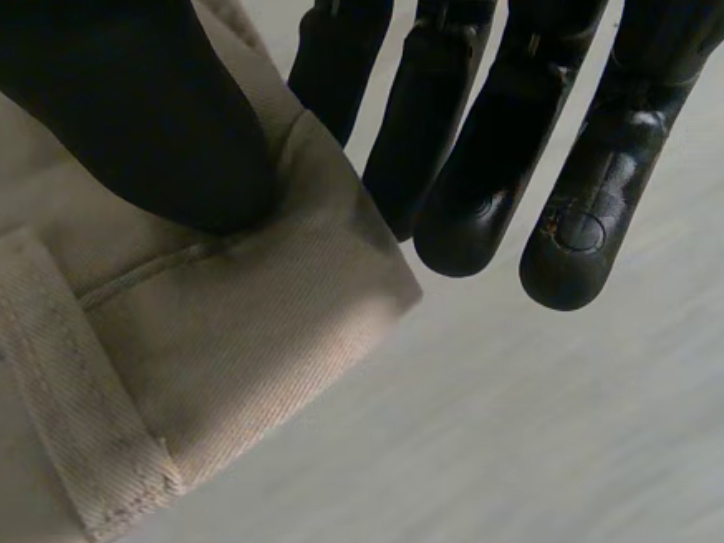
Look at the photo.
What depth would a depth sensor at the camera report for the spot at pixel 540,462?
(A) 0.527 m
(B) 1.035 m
A
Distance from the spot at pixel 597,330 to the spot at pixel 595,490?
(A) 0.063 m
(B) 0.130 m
B
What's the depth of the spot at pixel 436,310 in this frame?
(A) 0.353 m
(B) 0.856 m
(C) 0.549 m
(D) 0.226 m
C
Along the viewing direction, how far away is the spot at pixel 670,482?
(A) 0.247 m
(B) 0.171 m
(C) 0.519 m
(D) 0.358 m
C
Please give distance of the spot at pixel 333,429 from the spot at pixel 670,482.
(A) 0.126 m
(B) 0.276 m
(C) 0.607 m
B
